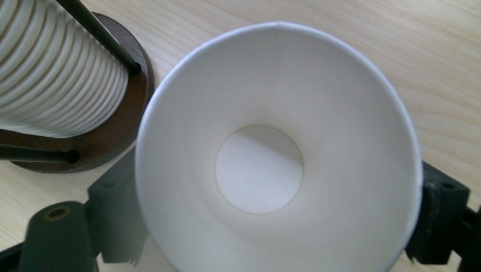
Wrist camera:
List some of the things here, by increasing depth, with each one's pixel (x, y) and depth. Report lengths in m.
1. stack of paper cups: [57, 79], 0.102 m
2. brown wooden cup holder: [94, 149], 0.145 m

